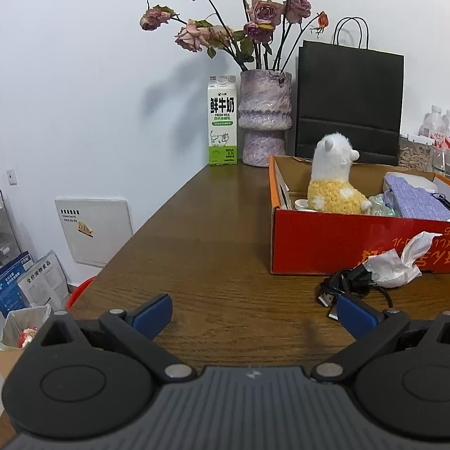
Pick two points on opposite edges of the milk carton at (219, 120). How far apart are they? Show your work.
Actual size ≈ 7.3 cm
Opposite edges: (207, 120), (237, 120)
Size in pixels = 237 - 207 = 30 px
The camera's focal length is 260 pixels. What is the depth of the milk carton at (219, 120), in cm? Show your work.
Depth = focal length * actual size / size in pixels = 260 * 7.3 / 30 = 63.3 cm
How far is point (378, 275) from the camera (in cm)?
22.2
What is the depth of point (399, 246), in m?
0.229
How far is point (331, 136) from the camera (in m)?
0.323
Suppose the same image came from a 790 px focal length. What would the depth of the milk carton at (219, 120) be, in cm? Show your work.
Depth = focal length * actual size / size in pixels = 790 * 7.3 / 30 = 192.2 cm
